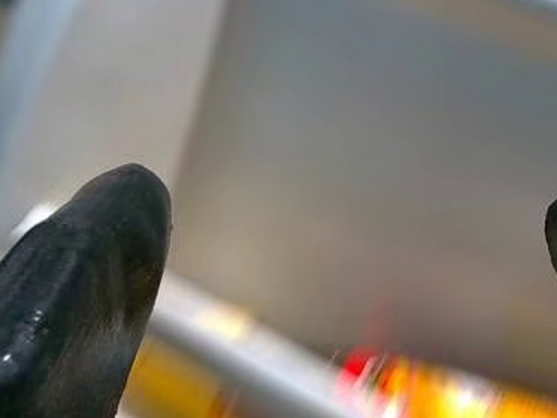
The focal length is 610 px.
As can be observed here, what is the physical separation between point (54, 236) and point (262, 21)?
11.3cm

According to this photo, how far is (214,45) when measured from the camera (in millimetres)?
171

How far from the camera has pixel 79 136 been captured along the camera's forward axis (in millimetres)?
148

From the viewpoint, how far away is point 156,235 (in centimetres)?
9.3

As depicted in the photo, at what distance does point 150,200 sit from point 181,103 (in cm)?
8.5

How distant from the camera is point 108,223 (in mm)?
79

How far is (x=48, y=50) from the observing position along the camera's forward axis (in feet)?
0.431

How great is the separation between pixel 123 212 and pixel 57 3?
70 millimetres

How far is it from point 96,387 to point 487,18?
4.63 inches

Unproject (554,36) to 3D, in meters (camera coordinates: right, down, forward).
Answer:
(0.064, -0.040, 0.133)

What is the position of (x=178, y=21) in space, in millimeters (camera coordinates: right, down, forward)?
(-26, -49, 155)

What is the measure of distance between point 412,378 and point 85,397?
0.114 metres

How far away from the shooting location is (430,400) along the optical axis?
0.519 ft

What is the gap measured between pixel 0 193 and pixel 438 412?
119mm

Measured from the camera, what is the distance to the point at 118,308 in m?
0.081

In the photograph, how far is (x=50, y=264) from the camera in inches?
2.70

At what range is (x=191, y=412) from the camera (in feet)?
0.557

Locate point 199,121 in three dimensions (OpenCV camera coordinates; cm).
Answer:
(-2.4, -2.7, 18.2)
